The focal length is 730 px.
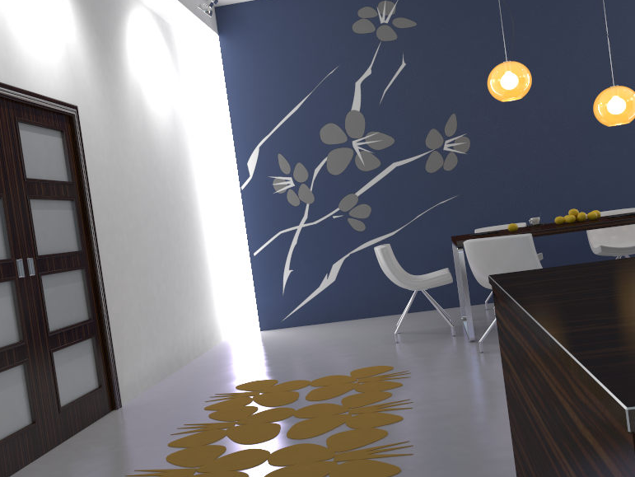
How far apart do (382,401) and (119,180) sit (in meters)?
2.68

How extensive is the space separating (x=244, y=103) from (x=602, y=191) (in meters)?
3.84

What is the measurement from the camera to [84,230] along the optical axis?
16.1ft

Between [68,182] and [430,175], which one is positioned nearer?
[68,182]

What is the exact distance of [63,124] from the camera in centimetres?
482

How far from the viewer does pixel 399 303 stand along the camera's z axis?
768 cm

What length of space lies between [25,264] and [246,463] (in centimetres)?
176

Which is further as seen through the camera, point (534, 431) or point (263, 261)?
point (263, 261)

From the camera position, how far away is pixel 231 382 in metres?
5.32

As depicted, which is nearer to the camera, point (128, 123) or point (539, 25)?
point (128, 123)

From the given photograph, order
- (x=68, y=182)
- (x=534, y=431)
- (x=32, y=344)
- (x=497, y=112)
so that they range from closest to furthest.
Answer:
(x=534, y=431) < (x=32, y=344) < (x=68, y=182) < (x=497, y=112)

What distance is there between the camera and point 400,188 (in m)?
7.64

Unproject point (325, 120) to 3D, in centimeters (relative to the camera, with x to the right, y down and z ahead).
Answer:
(9, -124, 772)

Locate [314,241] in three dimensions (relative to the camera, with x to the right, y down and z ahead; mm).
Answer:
(-33, 36, 7789)

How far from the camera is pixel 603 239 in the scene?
6.90 metres

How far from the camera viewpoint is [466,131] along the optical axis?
7.52m

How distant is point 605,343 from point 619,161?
707cm

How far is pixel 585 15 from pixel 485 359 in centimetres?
424

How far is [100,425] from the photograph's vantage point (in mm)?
4562

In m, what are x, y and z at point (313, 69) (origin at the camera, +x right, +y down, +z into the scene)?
(-0.04, -1.78, 7.72)

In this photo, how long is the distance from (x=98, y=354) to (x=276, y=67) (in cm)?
404

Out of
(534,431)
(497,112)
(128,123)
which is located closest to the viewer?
(534,431)

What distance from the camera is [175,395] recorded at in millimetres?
5165
